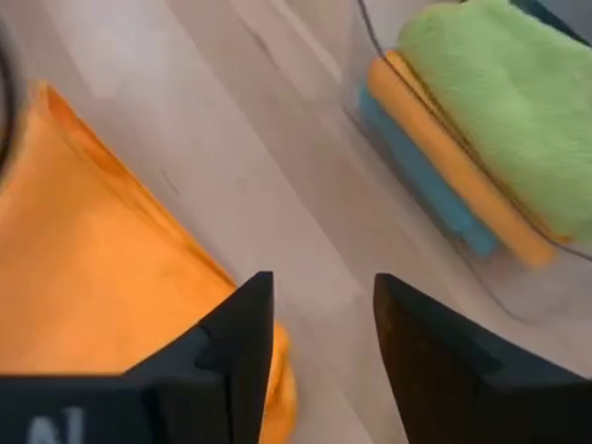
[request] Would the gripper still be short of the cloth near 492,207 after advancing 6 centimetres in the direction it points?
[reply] yes
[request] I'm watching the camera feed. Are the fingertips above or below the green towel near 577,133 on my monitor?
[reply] The fingertips appear below the green towel near 577,133 in the 2D image.
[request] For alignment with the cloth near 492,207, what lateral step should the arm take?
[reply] Roughly 10.3 centimetres right.
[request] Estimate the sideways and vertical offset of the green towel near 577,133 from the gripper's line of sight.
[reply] You'd go 14.0 centimetres right and 2.6 centimetres up.
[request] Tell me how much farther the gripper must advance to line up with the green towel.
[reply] 12.0 centimetres along the approach axis.
